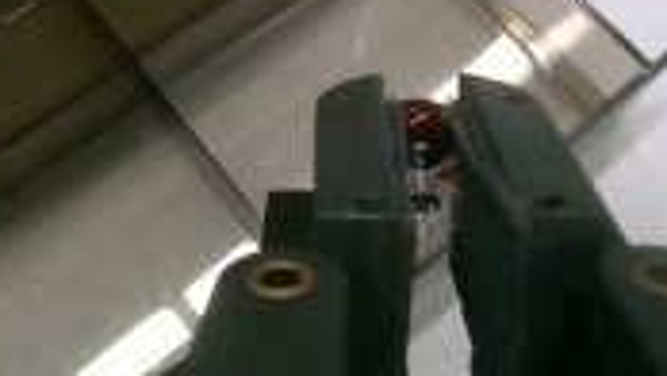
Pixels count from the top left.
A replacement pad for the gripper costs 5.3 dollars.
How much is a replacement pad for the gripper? 5.3 dollars
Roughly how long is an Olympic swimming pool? An Olympic swimming pool is 50 metres long.
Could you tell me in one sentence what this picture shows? Two dark gripper jaws have a small shiny red and clear object between them, above pale, reflective surfaces with metal edges.
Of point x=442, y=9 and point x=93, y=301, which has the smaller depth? point x=93, y=301
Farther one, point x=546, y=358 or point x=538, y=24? point x=538, y=24
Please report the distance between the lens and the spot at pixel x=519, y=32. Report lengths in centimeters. 18.4 cm
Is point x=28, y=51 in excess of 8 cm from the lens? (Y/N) Y
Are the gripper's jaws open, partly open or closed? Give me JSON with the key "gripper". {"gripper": "partly open"}
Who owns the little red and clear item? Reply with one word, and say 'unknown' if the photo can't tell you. Unknown
